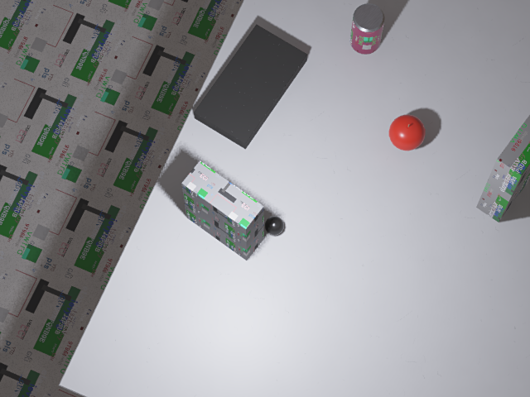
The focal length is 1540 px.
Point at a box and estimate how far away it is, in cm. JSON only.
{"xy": [250, 86], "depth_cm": 324.7}
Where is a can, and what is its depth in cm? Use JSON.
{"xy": [367, 28], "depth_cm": 319.6}
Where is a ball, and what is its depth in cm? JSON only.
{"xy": [274, 225], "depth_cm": 314.5}
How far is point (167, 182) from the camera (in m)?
3.216
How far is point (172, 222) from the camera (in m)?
3.188
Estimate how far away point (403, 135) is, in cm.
318.1
